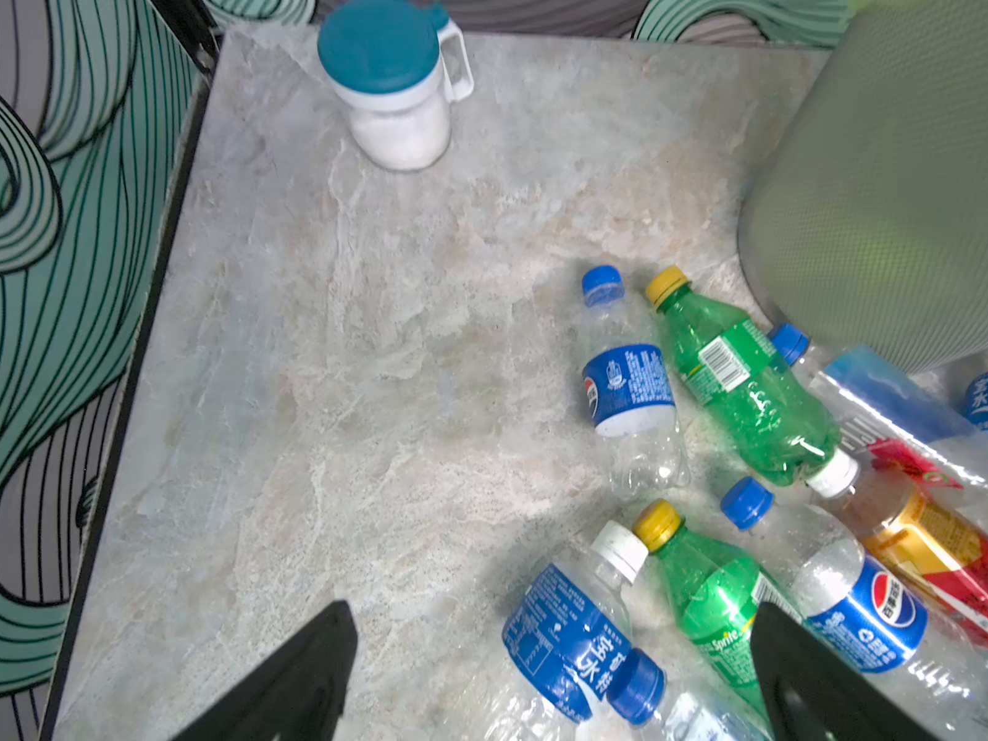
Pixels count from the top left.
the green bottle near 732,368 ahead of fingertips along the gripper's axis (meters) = 0.183
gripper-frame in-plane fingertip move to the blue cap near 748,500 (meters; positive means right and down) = (0.128, 0.096)
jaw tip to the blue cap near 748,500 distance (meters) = 0.215
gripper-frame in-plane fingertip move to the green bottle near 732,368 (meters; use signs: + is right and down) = (0.120, 0.028)
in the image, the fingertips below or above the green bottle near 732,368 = below
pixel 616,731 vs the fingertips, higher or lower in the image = lower
